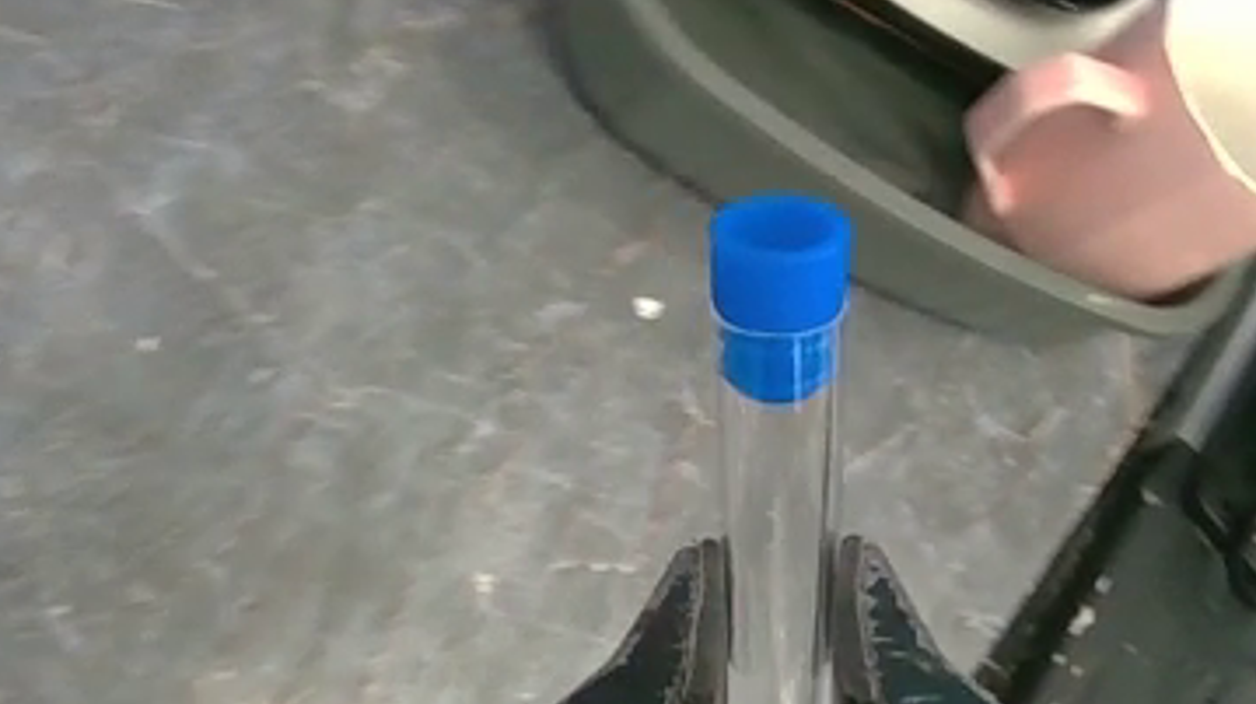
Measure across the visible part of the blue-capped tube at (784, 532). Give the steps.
True size ~ 1.1 cm
Edges: (725, 532), (834, 532)
Size in pixels = 834 - 725 = 109 px
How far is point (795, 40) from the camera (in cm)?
46.6
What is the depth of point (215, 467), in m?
0.316
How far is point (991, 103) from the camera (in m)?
0.397
